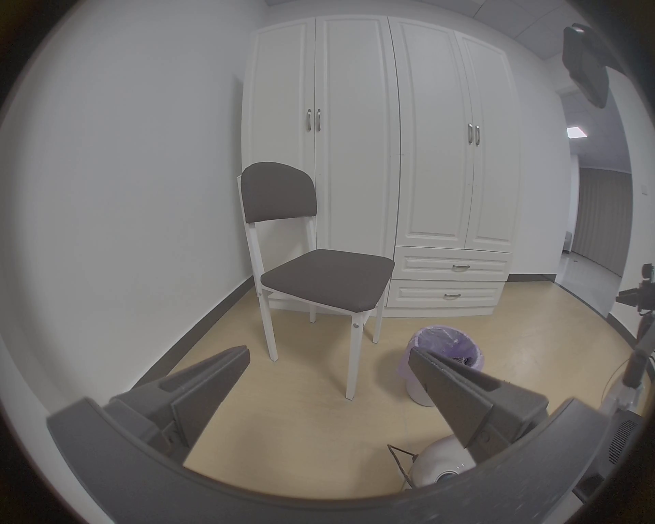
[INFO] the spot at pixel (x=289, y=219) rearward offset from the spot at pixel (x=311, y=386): 10.5 inches
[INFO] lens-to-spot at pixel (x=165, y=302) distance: 24.1 inches
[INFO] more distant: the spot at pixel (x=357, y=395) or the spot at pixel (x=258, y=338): the spot at pixel (x=258, y=338)
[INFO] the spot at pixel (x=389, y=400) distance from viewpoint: 20.9 inches
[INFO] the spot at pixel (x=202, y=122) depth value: 26.0 inches
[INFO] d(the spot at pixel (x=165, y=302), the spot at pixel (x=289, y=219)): 28.2 inches
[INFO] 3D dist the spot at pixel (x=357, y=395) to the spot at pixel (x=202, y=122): 58.2 inches
